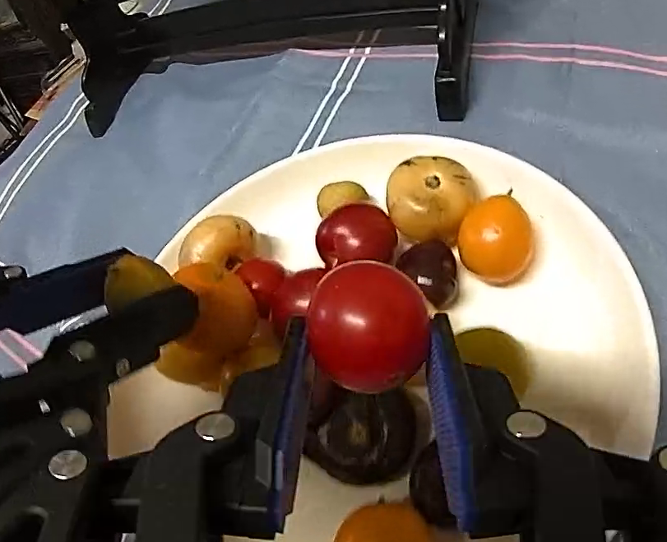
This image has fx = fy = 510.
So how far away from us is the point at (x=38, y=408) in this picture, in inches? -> About 3.9in
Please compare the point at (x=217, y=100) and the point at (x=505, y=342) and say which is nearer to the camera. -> The point at (x=505, y=342)
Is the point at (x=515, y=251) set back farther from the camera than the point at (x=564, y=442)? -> Yes
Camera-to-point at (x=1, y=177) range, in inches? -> About 17.4in
